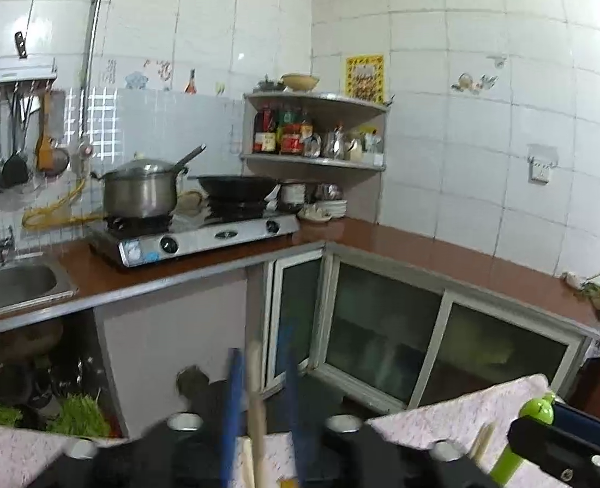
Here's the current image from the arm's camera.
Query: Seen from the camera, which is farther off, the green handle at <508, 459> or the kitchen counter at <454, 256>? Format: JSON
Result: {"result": "kitchen counter"}
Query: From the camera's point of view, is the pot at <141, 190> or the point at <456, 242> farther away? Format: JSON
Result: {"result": "point at <456, 242>"}
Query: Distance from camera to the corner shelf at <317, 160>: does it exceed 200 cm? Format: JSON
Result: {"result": false}
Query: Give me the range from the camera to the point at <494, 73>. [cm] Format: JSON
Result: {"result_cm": 129.0}
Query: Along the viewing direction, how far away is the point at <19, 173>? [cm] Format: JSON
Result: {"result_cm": 77.5}
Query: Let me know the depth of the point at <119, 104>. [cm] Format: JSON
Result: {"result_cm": 112.7}
